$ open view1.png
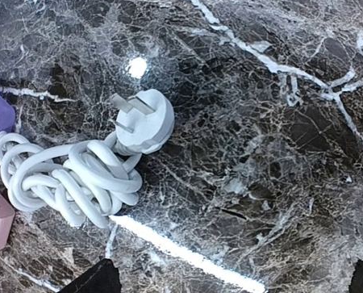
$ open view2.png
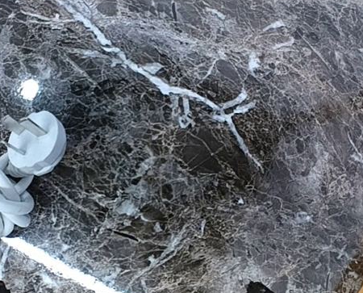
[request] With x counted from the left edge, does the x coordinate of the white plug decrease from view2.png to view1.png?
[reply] no
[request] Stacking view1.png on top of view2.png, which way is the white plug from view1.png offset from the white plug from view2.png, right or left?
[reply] right
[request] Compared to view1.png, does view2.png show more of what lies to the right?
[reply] yes
